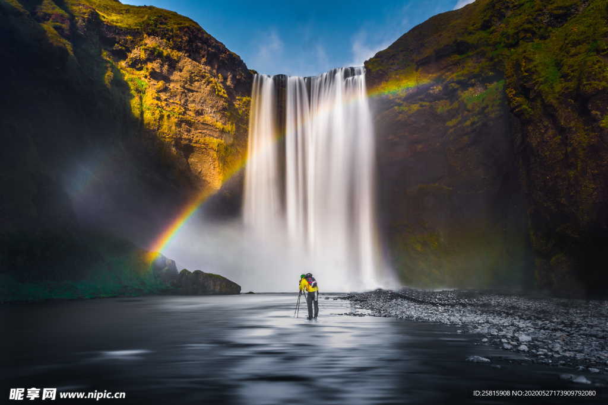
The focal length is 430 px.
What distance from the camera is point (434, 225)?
45.5 metres

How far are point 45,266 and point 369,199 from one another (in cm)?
3310

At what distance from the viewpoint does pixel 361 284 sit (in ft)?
163

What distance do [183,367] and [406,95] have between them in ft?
144

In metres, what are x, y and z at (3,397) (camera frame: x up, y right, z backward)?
(-3.04, -4.68, -6.72)

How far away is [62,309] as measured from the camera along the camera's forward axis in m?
24.3

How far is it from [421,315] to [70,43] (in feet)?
134

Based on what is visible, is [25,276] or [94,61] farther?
[94,61]

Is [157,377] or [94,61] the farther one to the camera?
[94,61]

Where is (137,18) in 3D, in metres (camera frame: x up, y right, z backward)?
(21.87, -19.79, -51.25)

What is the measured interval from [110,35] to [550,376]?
51.9 m

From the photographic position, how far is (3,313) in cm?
2088

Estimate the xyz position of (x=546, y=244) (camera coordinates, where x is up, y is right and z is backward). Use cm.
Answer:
(-289, 1688, -3002)

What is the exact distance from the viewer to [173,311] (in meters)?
23.8

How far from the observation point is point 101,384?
749 centimetres

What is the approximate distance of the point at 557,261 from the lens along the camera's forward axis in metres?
29.0

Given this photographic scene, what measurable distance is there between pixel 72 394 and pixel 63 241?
33.8 meters

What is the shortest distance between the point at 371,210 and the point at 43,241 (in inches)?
1305

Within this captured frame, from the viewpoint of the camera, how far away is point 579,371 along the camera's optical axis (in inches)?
321

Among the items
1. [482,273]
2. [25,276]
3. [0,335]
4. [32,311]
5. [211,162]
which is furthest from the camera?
[211,162]

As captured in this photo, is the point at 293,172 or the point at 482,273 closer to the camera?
the point at 482,273

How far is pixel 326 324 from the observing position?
1703 cm

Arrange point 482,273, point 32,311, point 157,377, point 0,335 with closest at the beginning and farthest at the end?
point 157,377, point 0,335, point 32,311, point 482,273
